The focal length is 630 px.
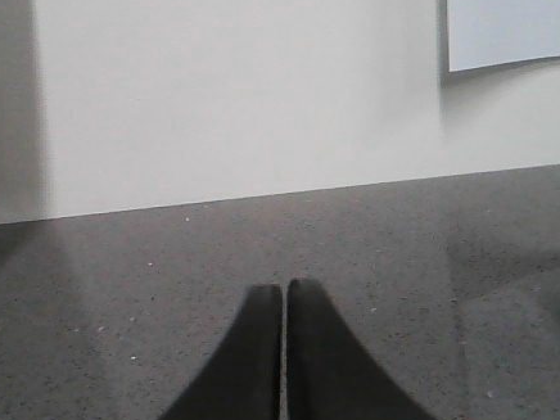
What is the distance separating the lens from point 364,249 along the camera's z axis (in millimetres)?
509

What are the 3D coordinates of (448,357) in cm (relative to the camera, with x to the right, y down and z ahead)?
(9.0, 7.9, 34.7)

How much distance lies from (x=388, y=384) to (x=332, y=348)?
1.1 centimetres

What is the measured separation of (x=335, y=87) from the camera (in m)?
0.661

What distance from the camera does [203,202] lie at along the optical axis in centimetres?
69.7

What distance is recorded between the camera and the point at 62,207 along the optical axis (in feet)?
2.321

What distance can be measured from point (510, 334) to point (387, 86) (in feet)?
1.174

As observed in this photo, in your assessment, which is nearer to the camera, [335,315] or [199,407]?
[199,407]

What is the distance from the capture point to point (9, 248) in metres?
0.624

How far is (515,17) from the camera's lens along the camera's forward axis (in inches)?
23.50

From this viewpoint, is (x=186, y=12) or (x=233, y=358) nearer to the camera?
(x=233, y=358)

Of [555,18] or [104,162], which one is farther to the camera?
[104,162]

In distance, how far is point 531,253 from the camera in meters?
0.464

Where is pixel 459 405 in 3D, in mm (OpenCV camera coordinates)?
(85, 92, 309)

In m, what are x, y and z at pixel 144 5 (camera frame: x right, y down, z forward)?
(-0.138, -0.209, 0.636)

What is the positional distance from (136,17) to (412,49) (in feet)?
0.939

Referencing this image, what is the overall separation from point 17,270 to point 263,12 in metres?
0.341

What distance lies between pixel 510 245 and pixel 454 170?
20.8cm

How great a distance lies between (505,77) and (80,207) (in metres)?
0.477

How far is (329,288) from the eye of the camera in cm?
45.0

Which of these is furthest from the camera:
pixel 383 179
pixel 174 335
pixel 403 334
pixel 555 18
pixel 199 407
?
pixel 383 179

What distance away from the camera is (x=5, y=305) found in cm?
49.8

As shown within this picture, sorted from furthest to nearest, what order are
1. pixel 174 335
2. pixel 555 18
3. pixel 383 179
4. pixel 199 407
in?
pixel 383 179 > pixel 555 18 > pixel 174 335 > pixel 199 407
